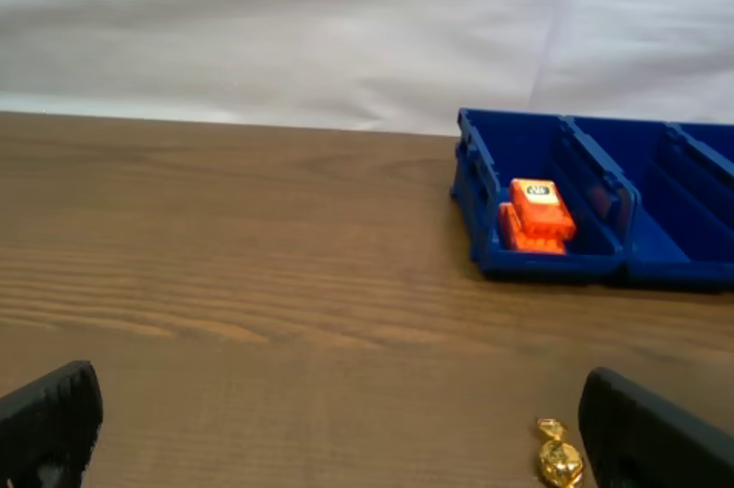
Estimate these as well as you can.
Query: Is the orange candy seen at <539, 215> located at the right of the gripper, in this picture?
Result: Yes.
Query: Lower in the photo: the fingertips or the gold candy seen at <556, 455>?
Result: The gold candy seen at <556, 455>.
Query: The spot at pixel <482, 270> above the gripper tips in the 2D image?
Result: Yes.
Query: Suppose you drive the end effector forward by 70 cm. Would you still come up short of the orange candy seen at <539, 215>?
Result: No.
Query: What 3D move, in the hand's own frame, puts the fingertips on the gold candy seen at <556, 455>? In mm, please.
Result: Right by 114 mm, down by 152 mm, forward by 106 mm.
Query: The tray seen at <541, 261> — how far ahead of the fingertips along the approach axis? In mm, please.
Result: 247 mm.
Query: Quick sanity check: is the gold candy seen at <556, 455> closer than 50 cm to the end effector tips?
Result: Yes.
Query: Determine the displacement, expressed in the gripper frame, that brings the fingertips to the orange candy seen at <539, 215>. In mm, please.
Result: Right by 155 mm, down by 100 mm, forward by 281 mm.
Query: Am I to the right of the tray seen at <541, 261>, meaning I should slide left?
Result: No.
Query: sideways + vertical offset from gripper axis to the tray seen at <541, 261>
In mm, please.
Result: Right by 148 mm, down by 121 mm.
